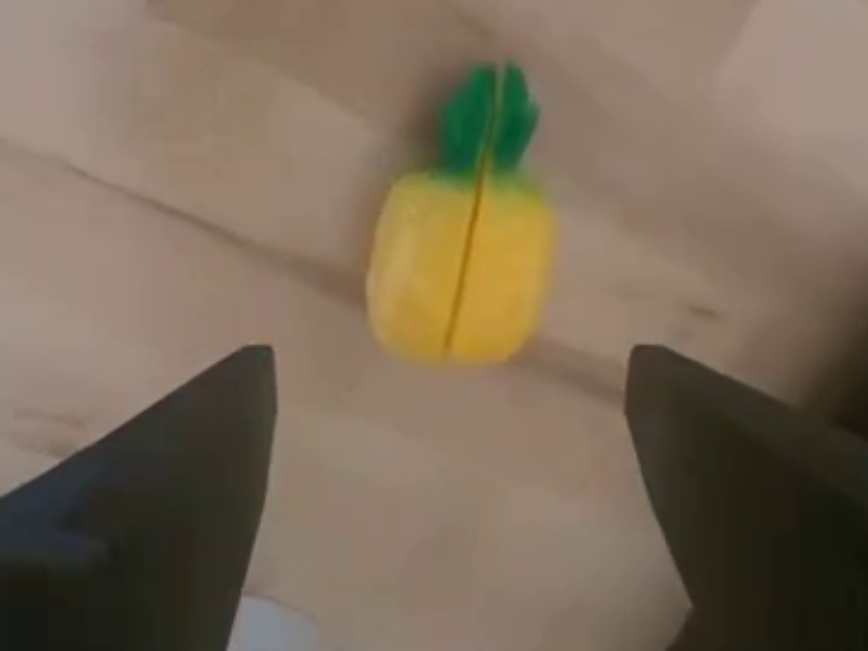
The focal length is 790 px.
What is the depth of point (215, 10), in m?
0.204
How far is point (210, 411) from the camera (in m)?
0.081
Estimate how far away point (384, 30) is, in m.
0.212
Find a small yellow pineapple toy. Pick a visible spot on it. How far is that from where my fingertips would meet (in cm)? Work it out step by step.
Where the fingertips would meet: pixel (464, 369), depth ≈ 10.9 cm
Small yellow pineapple toy: pixel (468, 227), depth ≈ 19.6 cm
Ahead = object depth - fingertip depth = 19.6 - 10.9 = 8.7 cm
Right of the fingertips ≈ 1.0 cm
Down from the fingertips ≈ -2.0 cm
Straight-line distance = √(ahead² + right² + down²) = √(8.7² + 1.0² + (-2.0)²) = 9.0 cm
